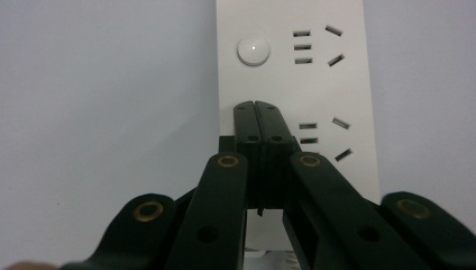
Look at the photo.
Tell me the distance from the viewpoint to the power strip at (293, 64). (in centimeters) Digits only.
11.1
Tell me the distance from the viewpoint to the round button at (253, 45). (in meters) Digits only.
0.111
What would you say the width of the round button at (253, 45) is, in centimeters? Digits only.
1.4
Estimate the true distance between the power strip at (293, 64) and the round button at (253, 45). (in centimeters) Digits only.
2.0
